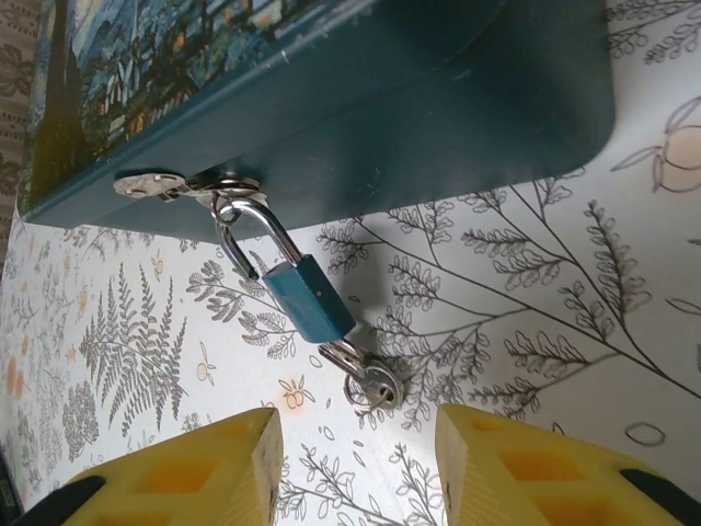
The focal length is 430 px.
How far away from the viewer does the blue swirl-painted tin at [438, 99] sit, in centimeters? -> 6.7 cm
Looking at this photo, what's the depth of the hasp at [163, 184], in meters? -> 0.096 m
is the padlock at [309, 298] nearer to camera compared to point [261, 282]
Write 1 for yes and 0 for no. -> 1
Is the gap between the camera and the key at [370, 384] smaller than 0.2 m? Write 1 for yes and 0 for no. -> 1
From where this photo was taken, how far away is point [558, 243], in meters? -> 0.099 m
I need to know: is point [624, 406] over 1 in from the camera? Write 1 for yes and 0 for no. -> 1
